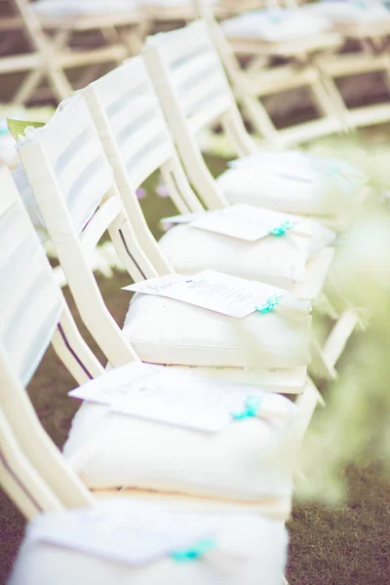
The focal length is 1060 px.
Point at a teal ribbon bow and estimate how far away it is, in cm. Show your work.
Position in the image: (194, 551)
Endpoints: (174, 560), (215, 542)
Size in pixels = √((215 − 174)² + (560 − 542)²) = 45 px
Real size ≈ 6.1 cm
Distance = focal length × real size / size in pixels = 1060 × 6.1 / 45 = 143.7 cm
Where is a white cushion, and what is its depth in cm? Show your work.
Position in the image: (165, 569)
Endpoints: (15, 565), (286, 550)
Size in pixels = √((286 − 15)² + (565 − 550)²) = 271 px
Real size ≈ 36.5 cm
Distance = focal length × real size / size in pixels = 1060 × 36.5 / 271 = 142.8 cm
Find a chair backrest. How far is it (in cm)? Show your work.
Position in the image: (78, 214)
Endpoints: (57, 113), (121, 363)
Size in pixels = √((121 − 57)² + (363 − 113)²) = 258 px
Real size ≈ 49.7 cm
Distance = focal length × real size / size in pixels = 1060 × 49.7 / 258 = 204.2 cm
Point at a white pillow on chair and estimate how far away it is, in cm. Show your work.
Position in the image: (184, 455)
Endpoints: (63, 448), (295, 461)
Size in pixels = √((295 − 63)² + (461 − 448)²) = 232 px
Real size ≈ 36.2 cm
Distance = focal length × real size / size in pixels = 1060 × 36.2 / 232 = 165.4 cm
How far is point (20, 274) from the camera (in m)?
1.767
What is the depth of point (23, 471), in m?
1.582
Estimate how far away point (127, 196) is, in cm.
240.1
